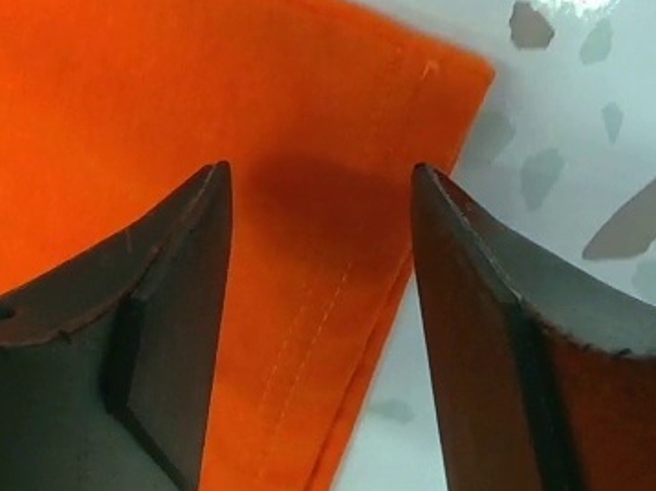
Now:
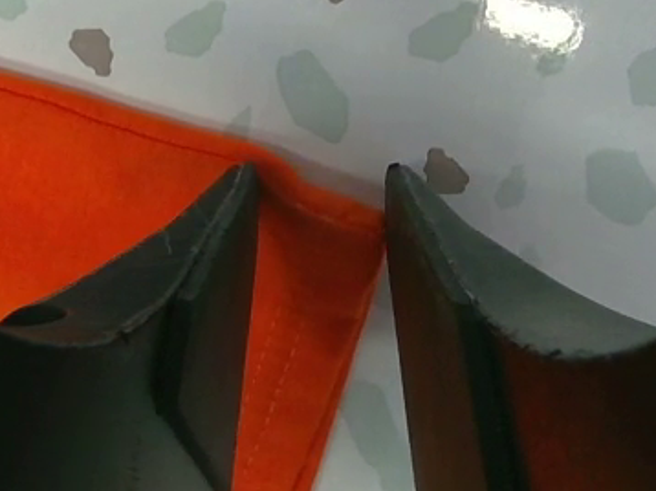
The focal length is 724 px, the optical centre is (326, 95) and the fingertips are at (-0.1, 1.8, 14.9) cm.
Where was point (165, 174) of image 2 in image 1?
[251, 27]
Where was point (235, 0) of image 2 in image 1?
out of view
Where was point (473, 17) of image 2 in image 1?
out of view
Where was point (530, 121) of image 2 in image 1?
out of view
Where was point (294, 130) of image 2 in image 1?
out of view
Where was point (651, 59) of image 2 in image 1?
out of view
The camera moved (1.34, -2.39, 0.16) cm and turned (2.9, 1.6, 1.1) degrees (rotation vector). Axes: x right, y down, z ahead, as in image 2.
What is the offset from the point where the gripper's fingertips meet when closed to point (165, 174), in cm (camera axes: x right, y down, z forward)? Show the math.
Match in image 1: (251, 27)
Lens distortion: small
Corrected for the turn = (251, 27) rotated by (-2.9, -1.6, -1.1) degrees = (230, 65)
Shift in y = 65 − 174 = -109 px
Pixels from centre = 65 − 95 = -30 px
Depth = (focal length × move down − pixels from centre × move ahead) / shift = (724 × (-2.39) − (-30) × 0.16) / (-109) = (-1730.36 − (-4.8)) / (-109) = -1725.56 / (-109) = 15.8 cm
Right of the camera = (x − centre x) × depth / focal length = (165 − 326) × 15.8 / 724 = -3.5 cm
Down from the camera = (y − centre y) × depth / focal length = (174 − 95) × 15.8 / 724 = 1.7 cm
From the fingertips = (right, down, depth) − fingertips = (-3.5, 1.7, 15.8) − (-0.1, 1.8, 14.9) = (-3.4, -0.1, 0.9) cm
Would closing now pinch that exact spot? maybe
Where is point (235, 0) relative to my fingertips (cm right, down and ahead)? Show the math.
Match in image 1: out of view, so can't triangulate
Depth ≈ 14.8 cm
Right of the camera = (x − centre x) × depth / focal length = (235 − 326) × 14.8 / 724 = -1.9 cm
Down from the camera = (y − centre y) × depth / focal length = (0 − 95) × 14.8 / 724 = -1.9 cm
From the fingertips = (right, down, depth) − fingertips = (-1.9, -1.9, 14.8) − (-0.1, 1.8, 14.9) = (-1.8, -3.7, -0.1) cm
Would closing now pinch that exact spot? no
